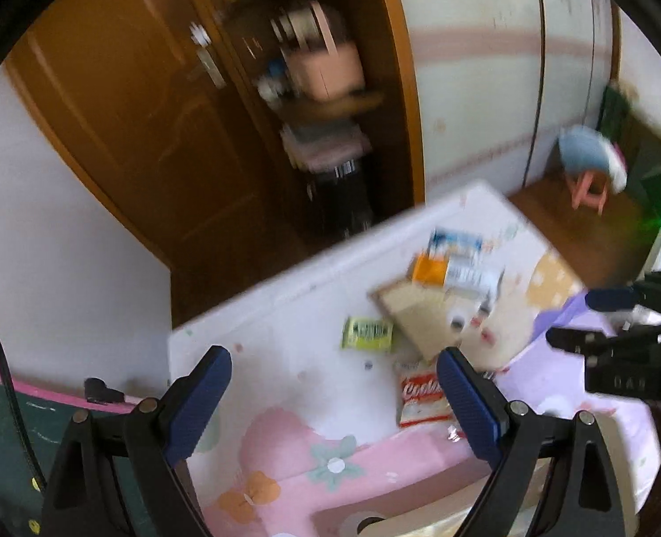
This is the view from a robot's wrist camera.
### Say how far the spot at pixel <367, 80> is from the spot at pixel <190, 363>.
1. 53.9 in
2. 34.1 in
2.

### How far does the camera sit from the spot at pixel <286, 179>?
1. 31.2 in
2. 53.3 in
2.

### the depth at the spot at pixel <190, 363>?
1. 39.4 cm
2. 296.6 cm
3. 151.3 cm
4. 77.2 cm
1.

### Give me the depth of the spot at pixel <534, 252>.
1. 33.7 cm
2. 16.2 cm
1.

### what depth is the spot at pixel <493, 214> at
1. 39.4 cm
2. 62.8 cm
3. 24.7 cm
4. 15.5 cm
1.

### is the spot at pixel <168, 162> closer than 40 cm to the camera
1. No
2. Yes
1.

